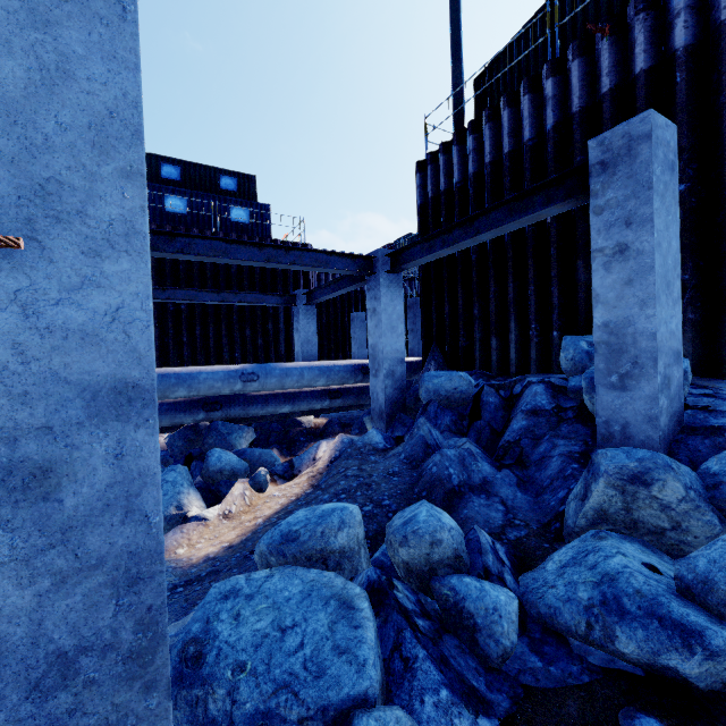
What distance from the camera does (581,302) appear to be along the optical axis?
665 cm

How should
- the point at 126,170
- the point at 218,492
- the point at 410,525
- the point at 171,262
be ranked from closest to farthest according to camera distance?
the point at 126,170 → the point at 410,525 → the point at 218,492 → the point at 171,262

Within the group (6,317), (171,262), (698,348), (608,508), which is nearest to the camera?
(6,317)

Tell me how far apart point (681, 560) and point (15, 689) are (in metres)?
3.25

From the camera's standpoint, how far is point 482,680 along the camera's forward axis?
212 centimetres

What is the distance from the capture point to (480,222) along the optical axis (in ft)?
19.2

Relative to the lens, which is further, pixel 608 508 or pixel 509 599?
pixel 608 508

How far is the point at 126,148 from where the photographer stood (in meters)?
1.40

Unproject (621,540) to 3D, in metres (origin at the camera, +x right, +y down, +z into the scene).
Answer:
(1.96, 1.35, 2.76)

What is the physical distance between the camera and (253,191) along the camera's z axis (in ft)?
68.9

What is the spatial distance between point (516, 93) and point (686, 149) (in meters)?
3.90

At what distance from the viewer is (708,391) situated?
14.6 feet

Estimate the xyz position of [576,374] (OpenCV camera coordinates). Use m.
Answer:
(3.45, 0.19, 5.86)

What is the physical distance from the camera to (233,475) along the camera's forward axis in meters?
7.25

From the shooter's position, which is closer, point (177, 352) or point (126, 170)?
point (126, 170)

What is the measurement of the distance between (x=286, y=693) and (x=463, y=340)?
326 inches

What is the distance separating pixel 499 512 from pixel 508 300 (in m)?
5.31

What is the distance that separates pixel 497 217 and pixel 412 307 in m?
9.41

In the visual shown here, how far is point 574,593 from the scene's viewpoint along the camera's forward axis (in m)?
2.40

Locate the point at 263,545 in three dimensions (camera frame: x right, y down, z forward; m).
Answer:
(-0.81, 1.49, 2.98)

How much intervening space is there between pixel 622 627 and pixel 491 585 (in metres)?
0.74

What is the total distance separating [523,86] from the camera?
7.46m

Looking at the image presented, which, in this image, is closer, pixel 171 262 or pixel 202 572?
pixel 202 572
